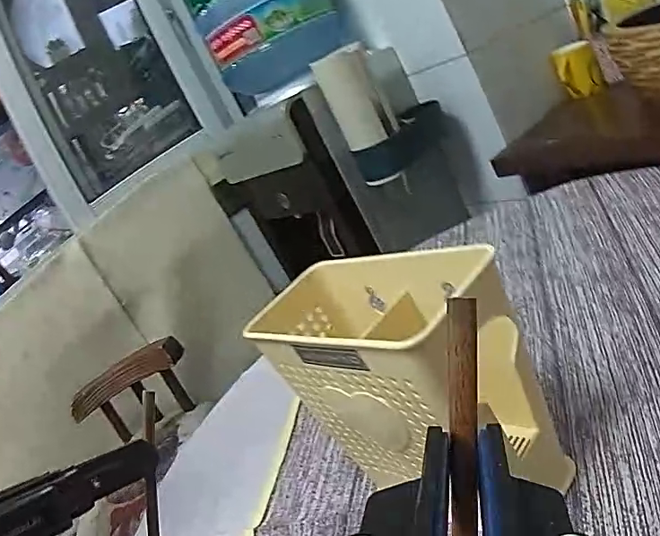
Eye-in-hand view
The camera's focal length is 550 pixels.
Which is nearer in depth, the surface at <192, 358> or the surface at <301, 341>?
The surface at <301, 341>.
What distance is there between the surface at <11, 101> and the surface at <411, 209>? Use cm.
~84.4cm.
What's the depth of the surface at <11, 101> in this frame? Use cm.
~94.5cm.
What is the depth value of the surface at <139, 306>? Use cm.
~107.8cm.
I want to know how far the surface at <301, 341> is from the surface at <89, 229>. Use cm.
~90.2cm.
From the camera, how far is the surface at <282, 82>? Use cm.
~100.0cm.
